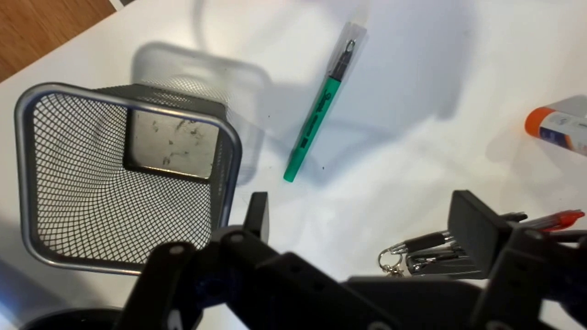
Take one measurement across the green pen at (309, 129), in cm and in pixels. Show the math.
Actual span: about 12.5 cm
Edge pixels: (285, 180), (353, 39)
Span in the image = sqrt((353 - 285)^2 + (180 - 39)^2) = 157 px
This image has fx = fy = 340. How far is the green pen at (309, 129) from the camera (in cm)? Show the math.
Distance from the camera = focal length * actual span / span in the image = 340 * 12.5 / 157 = 27.1 cm
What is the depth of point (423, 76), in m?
0.28
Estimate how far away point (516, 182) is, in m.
0.32
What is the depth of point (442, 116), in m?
0.29
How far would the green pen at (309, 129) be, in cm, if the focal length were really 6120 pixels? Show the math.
Distance from the camera = focal length * actual span / span in the image = 6120 * 12.5 / 157 = 487.3 cm
